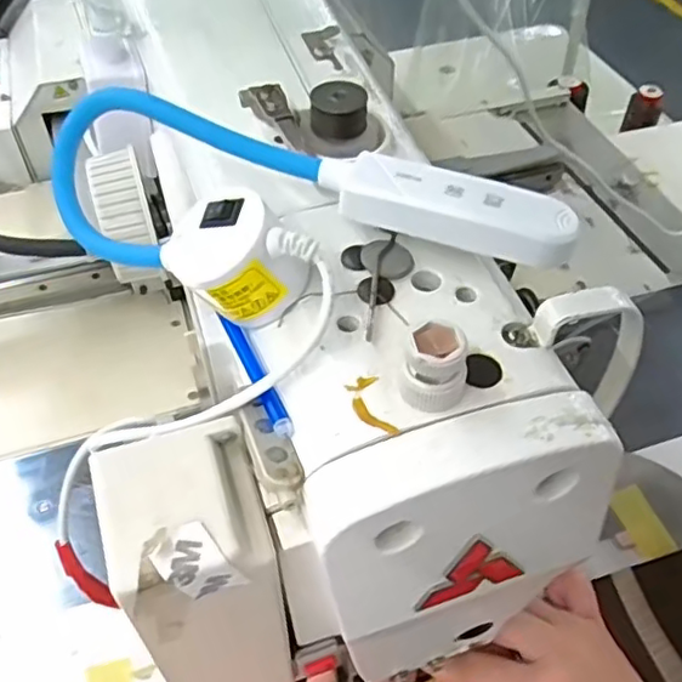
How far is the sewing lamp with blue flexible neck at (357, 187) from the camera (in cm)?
22.7
